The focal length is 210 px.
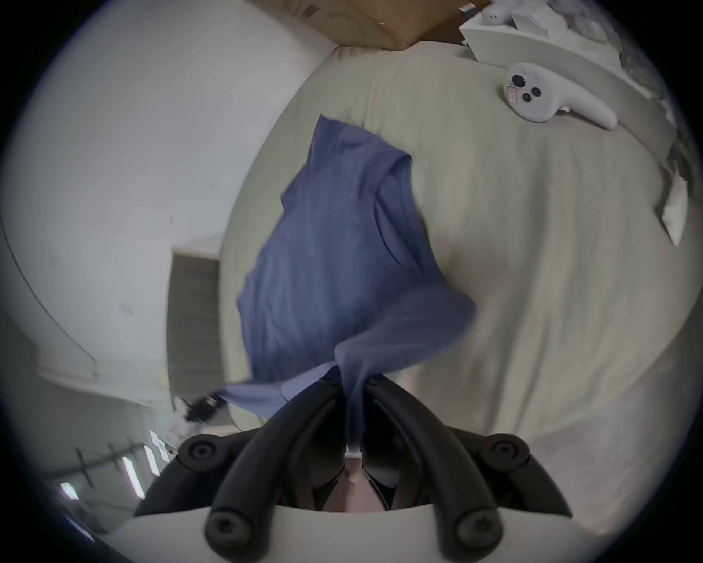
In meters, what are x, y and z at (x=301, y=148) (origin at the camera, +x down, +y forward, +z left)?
(-0.343, 0.456, 0.128)

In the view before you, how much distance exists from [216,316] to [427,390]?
52.17 inches

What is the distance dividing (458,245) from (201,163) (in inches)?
47.86

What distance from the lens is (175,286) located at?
1.023 meters

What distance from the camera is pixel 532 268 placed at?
0.129 m

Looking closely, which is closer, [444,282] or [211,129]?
[444,282]

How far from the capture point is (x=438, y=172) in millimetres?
198

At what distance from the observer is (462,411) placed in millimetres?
156

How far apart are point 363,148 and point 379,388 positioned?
0.306 metres

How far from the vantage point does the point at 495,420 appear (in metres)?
0.132

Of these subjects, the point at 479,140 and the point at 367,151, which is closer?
the point at 479,140

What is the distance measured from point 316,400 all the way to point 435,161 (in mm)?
250

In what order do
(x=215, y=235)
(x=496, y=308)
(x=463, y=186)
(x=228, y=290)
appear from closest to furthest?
(x=496, y=308) → (x=463, y=186) → (x=228, y=290) → (x=215, y=235)

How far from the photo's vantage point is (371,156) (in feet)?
0.833

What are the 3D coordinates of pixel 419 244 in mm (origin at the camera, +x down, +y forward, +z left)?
(-38, 205, -70)

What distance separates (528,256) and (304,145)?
1.729ft

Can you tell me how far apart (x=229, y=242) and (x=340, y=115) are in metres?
0.918

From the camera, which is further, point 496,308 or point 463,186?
point 463,186

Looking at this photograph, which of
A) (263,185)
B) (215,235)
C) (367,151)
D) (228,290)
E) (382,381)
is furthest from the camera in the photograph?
(215,235)

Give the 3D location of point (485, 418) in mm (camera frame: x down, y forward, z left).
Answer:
(127, 139, -124)

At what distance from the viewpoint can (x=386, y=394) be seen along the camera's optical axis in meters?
0.075

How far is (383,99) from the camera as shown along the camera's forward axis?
0.877ft

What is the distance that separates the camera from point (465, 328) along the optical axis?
0.160 meters
